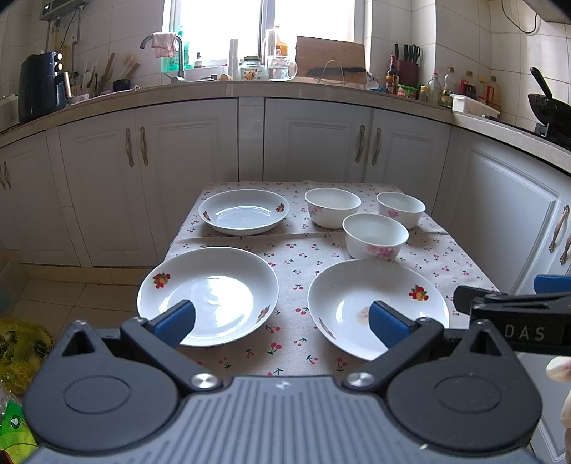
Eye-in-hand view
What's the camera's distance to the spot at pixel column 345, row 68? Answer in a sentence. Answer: The range from the camera to the spot at pixel column 345, row 68 is 107.1 cm.
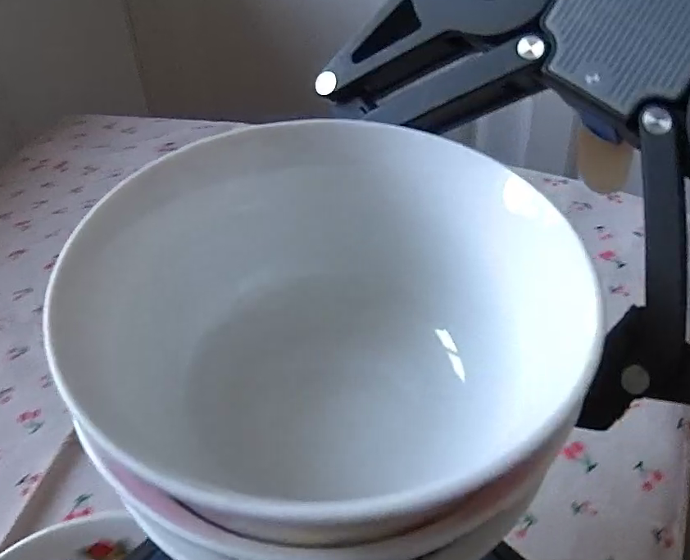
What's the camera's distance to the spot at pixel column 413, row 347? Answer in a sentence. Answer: The range from the camera to the spot at pixel column 413, row 347 is 15.0 cm.
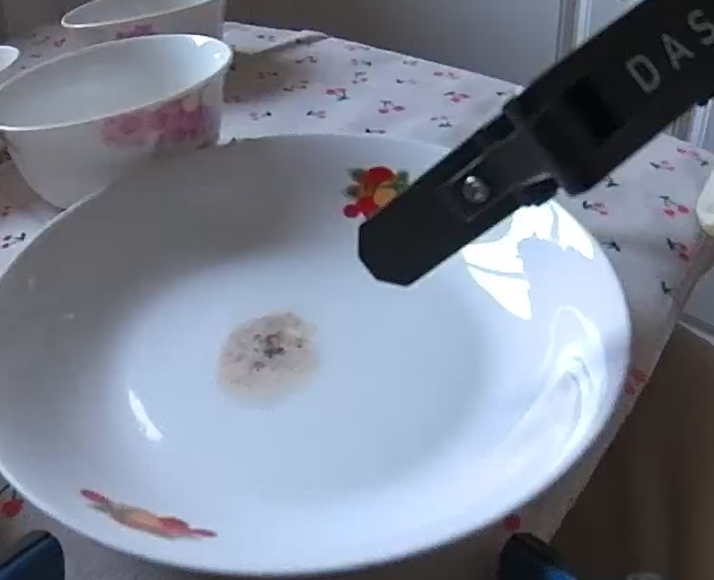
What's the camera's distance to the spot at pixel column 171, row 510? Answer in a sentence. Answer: The range from the camera to the spot at pixel column 171, row 510 is 14.4 cm.
